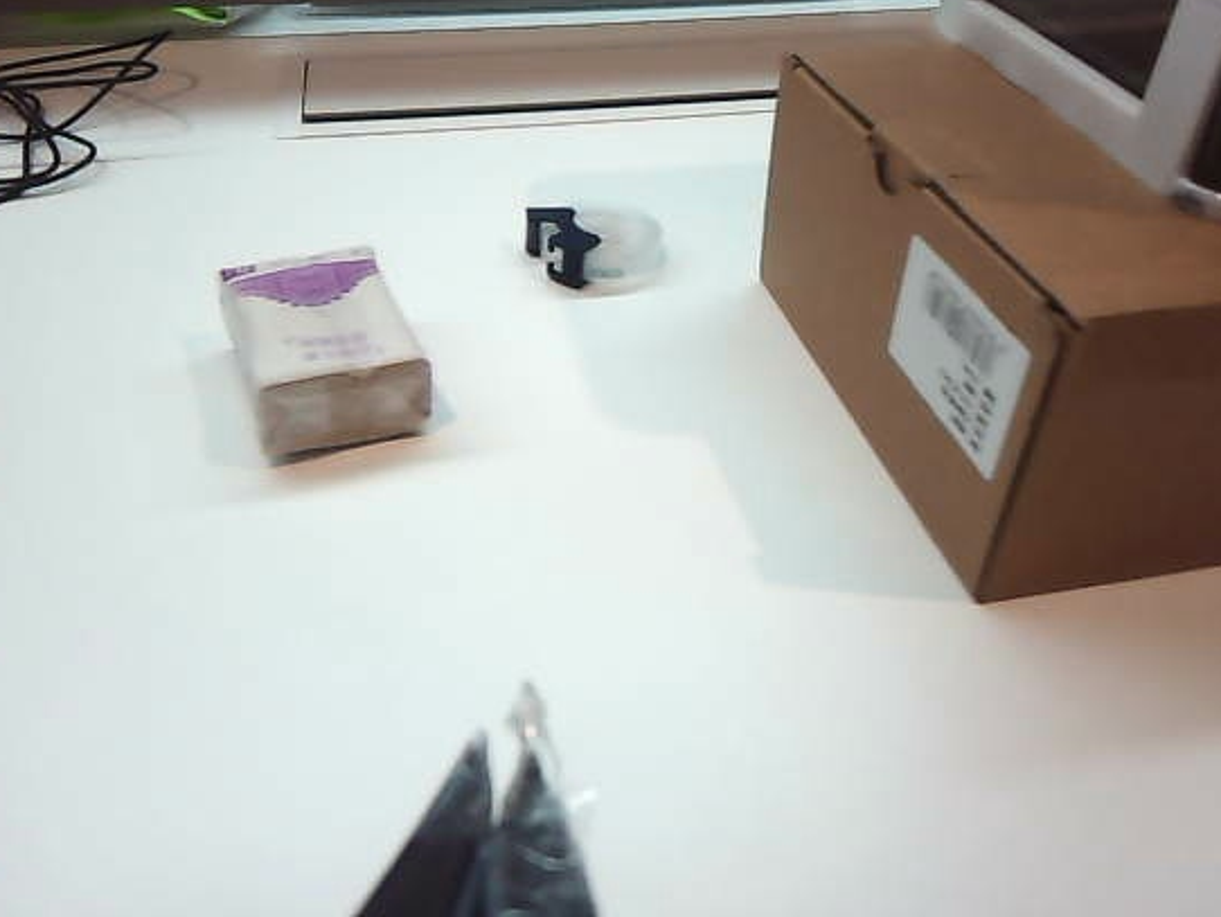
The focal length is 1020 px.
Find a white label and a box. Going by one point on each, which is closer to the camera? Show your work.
White label: pixel (960, 359), depth ≈ 26.7 cm
Box: pixel (1066, 359), depth ≈ 23.1 cm
Comparison: 23.1 < 26.7
Answer: box
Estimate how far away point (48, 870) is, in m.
0.213
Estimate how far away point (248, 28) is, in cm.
63.0
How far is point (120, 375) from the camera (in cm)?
35.0
